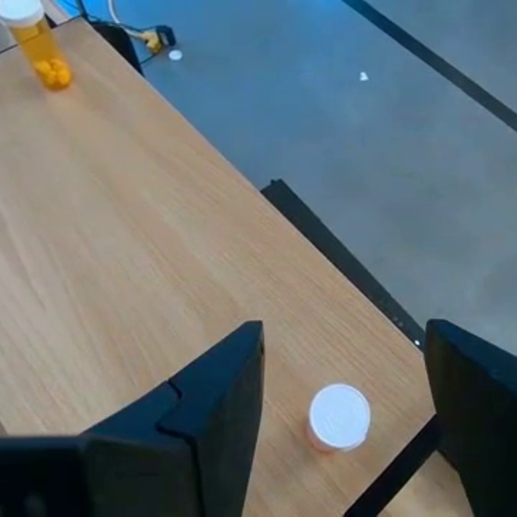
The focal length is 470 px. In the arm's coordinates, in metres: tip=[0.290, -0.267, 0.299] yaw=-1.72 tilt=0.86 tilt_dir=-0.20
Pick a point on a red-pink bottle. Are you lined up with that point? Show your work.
Red-pink bottle: at (341, 417)
Where the gripper would land if lowered straight down: (319, 414)
Offset right in the image ≈ 0.009 m
Offset up in the image ≈ -0.002 m
Image right, in the arm's axes = (cos(yaw), sin(yaw)) = (cos(-1.72), sin(-1.72)) = (-0.149, -0.989)
Image up, in the arm's axes = (-sin(yaw), cos(yaw)) = (0.989, -0.149)
Move = offset right × image right + offset up × image up = 0.009 × (-0.149, -0.989) + (-0.002) × (0.989, -0.149) = (-0.003, -0.009) m
Target = tip + move = (0.290, -0.267) + (-0.003, -0.009) = (0.287, -0.276) m
Length of the move = √((-0.003)² + (-0.009)²) = 0.009 m
Lined up (within 0.02 m)? 0.009 < 0.02, so yes
